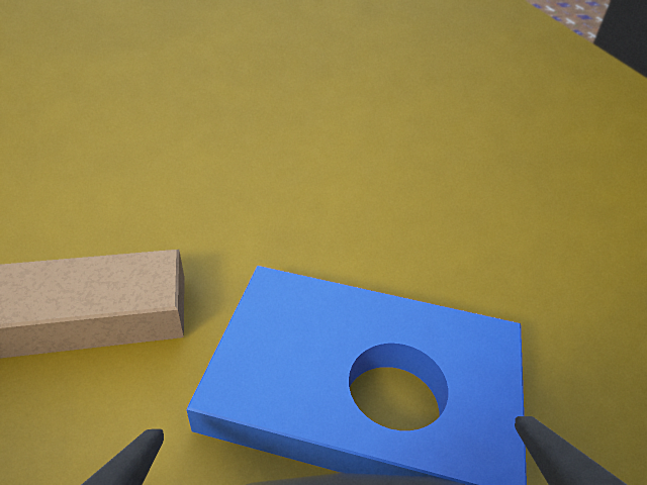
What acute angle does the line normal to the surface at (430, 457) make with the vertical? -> ~0°
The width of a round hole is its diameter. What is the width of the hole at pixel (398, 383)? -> ~27 mm
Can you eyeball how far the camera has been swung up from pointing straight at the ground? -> ~47°
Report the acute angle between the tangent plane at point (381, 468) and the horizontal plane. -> ~90°
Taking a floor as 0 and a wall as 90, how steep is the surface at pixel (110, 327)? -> ~90°
